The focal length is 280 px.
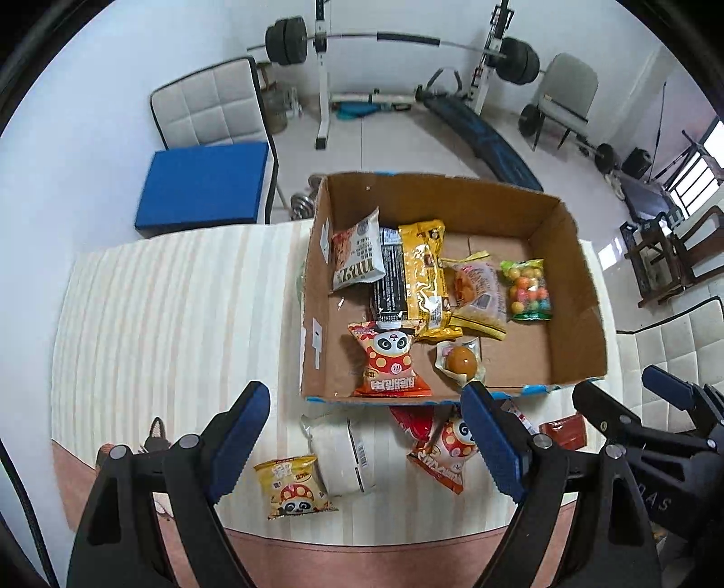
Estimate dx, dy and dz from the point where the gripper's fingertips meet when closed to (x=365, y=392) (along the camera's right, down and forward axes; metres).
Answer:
(0.002, 0.061, 0.167)

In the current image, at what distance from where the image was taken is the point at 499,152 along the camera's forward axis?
126.8 cm

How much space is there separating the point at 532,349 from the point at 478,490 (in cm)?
20.6

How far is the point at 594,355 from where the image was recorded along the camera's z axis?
24.5 cm

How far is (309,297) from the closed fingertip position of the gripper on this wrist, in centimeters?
15.2

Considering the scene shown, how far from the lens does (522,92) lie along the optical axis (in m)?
1.375

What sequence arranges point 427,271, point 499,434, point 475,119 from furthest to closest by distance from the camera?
point 475,119 > point 427,271 > point 499,434

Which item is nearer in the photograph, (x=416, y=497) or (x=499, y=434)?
(x=499, y=434)

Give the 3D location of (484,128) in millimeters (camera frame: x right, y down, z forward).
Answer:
(724, -1074, 1307)

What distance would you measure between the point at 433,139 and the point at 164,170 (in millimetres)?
1538

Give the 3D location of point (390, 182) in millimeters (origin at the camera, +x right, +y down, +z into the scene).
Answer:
(32, -150, 311)

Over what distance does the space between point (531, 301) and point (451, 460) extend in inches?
9.08

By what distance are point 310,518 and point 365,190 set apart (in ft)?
1.378

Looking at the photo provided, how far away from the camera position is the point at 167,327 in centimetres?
35.3

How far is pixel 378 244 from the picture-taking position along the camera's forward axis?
1.067 feet

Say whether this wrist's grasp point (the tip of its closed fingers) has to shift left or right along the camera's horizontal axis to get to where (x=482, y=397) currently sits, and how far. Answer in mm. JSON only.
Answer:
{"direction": "right", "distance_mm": 42}

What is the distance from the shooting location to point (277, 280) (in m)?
0.379

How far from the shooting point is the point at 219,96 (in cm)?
60.6

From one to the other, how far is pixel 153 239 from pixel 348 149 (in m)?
1.380

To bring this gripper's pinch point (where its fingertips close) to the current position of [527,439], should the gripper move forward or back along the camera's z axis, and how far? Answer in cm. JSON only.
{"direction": "back", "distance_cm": 6.7}

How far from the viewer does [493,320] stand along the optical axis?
1.048 ft

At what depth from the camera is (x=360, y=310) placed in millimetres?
356

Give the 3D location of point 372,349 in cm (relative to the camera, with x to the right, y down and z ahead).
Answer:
(0.8, 4.5, 29.1)

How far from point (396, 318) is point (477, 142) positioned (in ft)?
4.761

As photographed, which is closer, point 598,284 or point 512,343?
point 512,343

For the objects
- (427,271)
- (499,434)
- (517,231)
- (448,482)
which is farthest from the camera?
(517,231)

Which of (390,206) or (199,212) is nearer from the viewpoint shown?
(390,206)
